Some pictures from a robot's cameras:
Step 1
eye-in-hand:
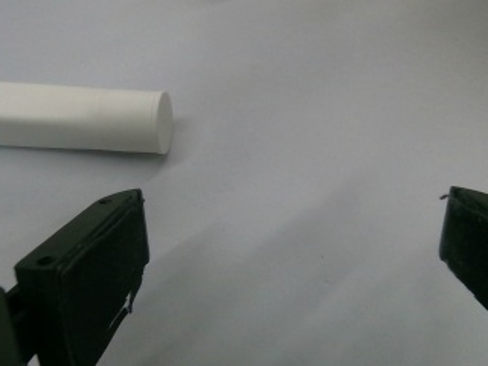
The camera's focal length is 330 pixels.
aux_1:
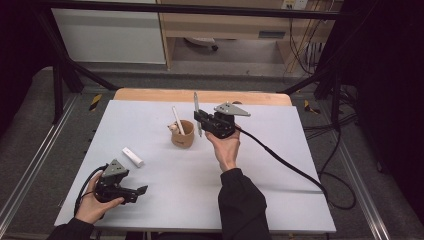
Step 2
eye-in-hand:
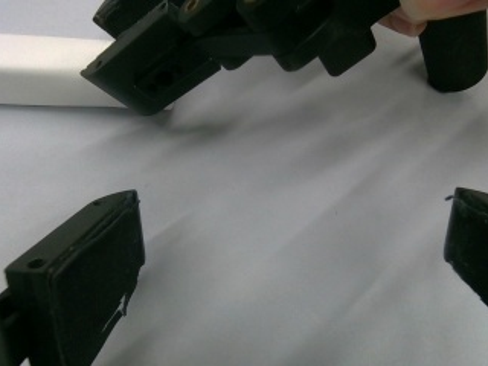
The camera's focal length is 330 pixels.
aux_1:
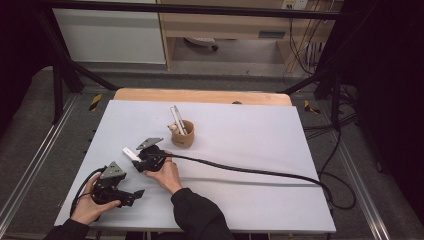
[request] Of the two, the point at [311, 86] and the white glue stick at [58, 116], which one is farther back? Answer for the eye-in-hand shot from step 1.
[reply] The point at [311, 86].
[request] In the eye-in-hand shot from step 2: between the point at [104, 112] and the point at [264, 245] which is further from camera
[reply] The point at [104, 112].
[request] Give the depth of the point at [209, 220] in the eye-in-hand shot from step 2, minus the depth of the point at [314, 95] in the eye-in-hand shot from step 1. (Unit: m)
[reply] -0.044 m.
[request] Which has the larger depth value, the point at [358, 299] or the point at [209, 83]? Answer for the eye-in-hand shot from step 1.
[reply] The point at [209, 83].
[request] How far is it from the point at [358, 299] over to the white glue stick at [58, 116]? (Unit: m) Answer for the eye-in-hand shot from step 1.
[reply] ~0.128 m.
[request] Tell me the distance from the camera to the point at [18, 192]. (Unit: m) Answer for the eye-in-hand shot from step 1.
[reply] ~0.132 m.
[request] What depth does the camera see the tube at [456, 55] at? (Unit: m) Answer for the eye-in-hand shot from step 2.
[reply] ~0.130 m.
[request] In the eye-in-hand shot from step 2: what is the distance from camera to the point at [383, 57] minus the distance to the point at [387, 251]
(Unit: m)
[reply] ~0.040 m.
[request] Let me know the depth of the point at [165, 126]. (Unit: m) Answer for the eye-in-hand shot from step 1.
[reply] ~0.134 m.
